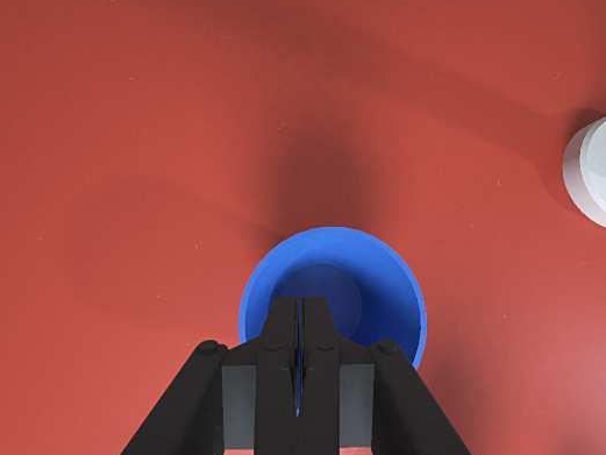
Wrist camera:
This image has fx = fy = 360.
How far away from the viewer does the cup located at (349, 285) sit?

The range from the camera to the cup located at (349, 285) is 25.0 cm.

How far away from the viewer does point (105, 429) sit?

The range from the camera to point (105, 429) is 23.8 cm.

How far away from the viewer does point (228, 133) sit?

The range from the camera to point (228, 133) is 26.5 cm.

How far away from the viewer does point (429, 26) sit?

The range from the camera to point (429, 26) is 28.3 cm.

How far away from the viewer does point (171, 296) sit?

The range from the camera to point (171, 296) is 24.9 cm.

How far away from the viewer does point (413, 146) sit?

The range from the camera to point (413, 146) is 26.9 cm.

